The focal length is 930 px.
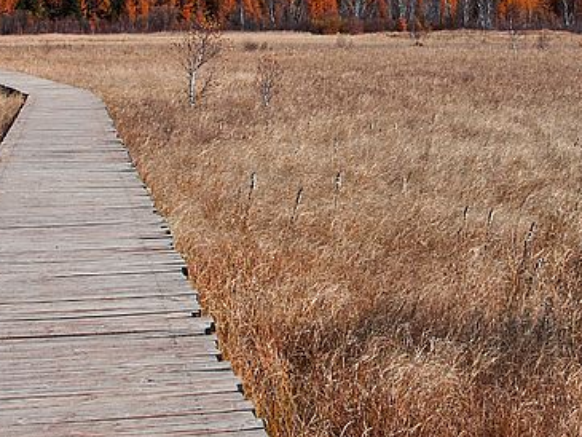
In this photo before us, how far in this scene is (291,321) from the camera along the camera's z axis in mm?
5625

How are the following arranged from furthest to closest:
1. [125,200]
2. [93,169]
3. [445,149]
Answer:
1. [445,149]
2. [93,169]
3. [125,200]

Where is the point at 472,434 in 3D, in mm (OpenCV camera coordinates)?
(826, 976, 4220)

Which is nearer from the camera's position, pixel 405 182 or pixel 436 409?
pixel 436 409

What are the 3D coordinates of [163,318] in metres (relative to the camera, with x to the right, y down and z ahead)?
(-0.67, 0.52, 5.18)

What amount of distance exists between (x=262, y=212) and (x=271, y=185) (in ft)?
4.75

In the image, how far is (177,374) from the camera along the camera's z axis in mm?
4342

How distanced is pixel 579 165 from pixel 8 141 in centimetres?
733

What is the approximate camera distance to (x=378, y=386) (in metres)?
4.54

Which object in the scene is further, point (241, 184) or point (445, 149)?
point (445, 149)

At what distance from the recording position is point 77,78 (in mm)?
26343

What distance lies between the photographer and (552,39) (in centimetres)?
5721

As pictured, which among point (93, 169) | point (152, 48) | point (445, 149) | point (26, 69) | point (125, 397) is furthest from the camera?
point (152, 48)

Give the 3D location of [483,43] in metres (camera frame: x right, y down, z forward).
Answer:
(11.17, -10.14, 52.53)

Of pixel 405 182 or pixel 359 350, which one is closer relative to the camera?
pixel 359 350

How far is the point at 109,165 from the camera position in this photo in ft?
35.1

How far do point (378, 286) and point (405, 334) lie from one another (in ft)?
3.01

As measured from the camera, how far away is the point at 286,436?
4170mm

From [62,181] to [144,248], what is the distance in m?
3.14

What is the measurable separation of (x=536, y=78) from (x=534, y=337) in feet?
70.3

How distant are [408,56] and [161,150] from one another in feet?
89.5

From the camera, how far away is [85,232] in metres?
7.31

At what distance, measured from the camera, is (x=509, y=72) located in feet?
92.8
